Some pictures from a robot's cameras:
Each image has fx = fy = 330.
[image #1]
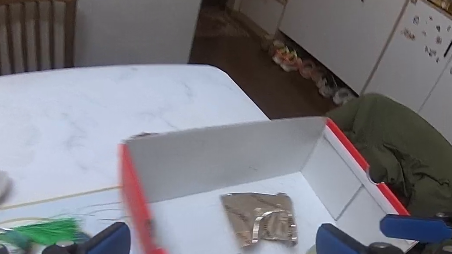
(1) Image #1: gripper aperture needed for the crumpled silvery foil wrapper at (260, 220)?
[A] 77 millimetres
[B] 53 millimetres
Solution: [A] 77 millimetres
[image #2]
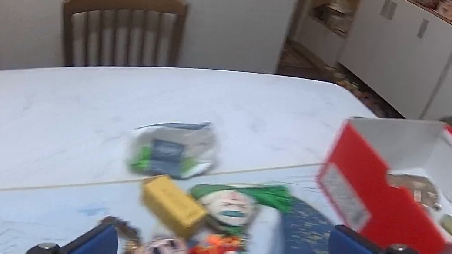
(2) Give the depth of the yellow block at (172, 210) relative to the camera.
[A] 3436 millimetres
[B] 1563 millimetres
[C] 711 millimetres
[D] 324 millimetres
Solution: [D] 324 millimetres
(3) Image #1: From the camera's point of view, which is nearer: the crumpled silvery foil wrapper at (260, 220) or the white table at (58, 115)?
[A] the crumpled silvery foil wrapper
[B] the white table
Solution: [A] the crumpled silvery foil wrapper
